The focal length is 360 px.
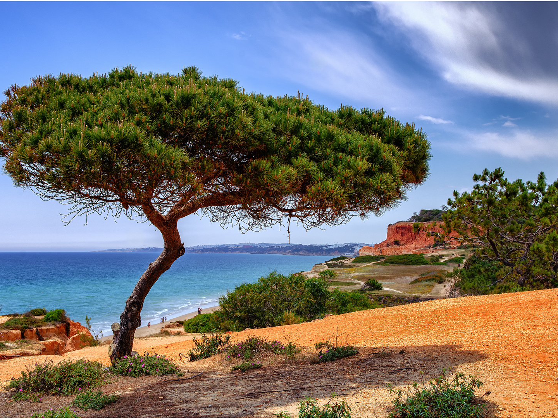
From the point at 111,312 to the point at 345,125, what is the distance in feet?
122

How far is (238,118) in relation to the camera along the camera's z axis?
17.7ft

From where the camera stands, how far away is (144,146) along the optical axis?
479cm

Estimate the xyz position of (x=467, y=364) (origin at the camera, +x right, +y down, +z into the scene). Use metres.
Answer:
(2.87, 2.36, 5.60)

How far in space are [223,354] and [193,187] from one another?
15.0 feet

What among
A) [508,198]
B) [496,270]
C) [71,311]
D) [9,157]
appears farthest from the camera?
[71,311]

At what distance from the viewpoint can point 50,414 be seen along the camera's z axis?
13.7 feet

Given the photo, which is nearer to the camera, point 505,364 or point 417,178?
point 505,364

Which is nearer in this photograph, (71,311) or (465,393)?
(465,393)

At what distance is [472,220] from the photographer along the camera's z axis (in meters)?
12.1

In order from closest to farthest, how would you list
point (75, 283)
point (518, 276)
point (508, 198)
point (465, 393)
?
point (465, 393) < point (508, 198) < point (518, 276) < point (75, 283)

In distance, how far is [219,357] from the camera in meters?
7.95

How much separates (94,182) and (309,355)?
508cm

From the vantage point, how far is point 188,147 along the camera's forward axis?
5647 millimetres

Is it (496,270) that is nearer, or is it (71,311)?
(496,270)

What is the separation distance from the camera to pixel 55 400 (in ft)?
17.6

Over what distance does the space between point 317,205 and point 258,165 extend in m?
1.16

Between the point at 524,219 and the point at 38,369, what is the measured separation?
566 inches

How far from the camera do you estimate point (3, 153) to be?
613 centimetres

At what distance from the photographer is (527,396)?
13.9ft

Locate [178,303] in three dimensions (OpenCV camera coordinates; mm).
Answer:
(-12919, 11942, 45767)

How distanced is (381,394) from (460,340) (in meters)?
3.91

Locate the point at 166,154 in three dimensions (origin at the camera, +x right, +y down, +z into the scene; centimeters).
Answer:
(-151, -74, 481)
